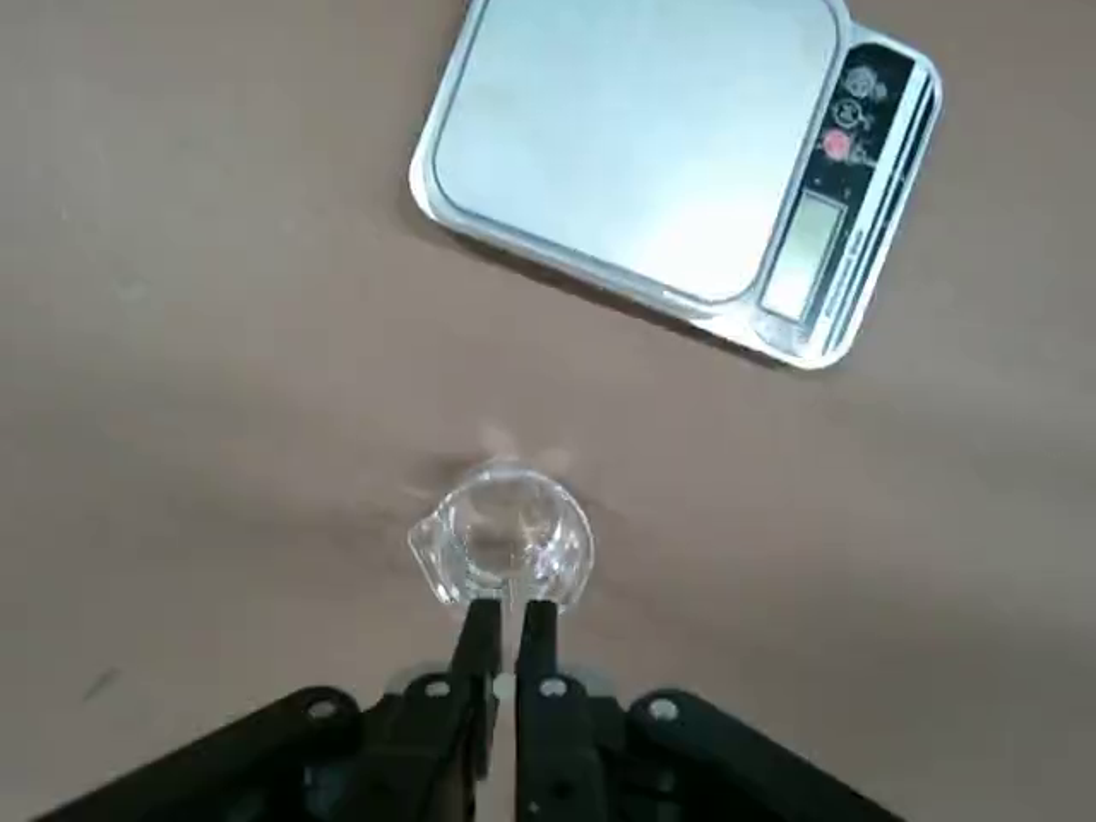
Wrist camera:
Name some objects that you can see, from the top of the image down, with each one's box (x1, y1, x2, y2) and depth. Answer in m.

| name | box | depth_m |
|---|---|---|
| silver digital scale | [411, 0, 942, 368] | 0.268 |
| clear glass beaker | [408, 461, 594, 610] | 0.269 |

